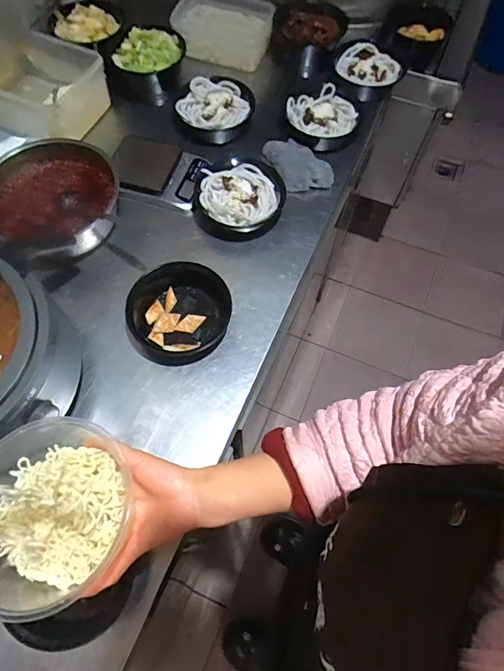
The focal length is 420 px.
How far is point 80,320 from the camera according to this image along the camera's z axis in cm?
76.7

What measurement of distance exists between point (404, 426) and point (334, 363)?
4.520 ft

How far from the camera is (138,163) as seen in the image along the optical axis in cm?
87.9

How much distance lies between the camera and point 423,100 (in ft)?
4.098

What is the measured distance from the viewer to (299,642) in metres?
0.483

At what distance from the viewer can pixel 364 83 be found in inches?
39.47

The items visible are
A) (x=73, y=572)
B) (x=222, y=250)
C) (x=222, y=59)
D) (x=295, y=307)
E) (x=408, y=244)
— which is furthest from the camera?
(x=408, y=244)

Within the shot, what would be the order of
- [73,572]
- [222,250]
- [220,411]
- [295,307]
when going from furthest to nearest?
[295,307] > [222,250] > [220,411] > [73,572]

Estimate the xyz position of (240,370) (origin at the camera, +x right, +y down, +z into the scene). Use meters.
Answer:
(-0.019, 0.059, 0.716)

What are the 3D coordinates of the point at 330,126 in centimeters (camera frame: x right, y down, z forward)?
(17.3, -46.4, 93.5)

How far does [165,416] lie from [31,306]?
10.15 inches

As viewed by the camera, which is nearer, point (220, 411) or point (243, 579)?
point (220, 411)

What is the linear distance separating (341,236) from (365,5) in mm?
860

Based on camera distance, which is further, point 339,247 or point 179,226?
point 339,247

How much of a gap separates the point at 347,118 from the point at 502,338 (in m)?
1.308

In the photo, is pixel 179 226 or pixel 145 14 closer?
pixel 179 226

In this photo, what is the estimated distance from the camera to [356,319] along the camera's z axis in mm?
1811

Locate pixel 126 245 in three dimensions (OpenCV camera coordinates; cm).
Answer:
(-24.1, -17.2, 80.8)

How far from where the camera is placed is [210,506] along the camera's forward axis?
420 millimetres

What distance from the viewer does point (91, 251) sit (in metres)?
0.807

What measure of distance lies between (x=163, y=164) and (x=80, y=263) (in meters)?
0.273

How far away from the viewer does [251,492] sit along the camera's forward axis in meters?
0.420

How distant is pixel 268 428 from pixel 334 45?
117.4cm
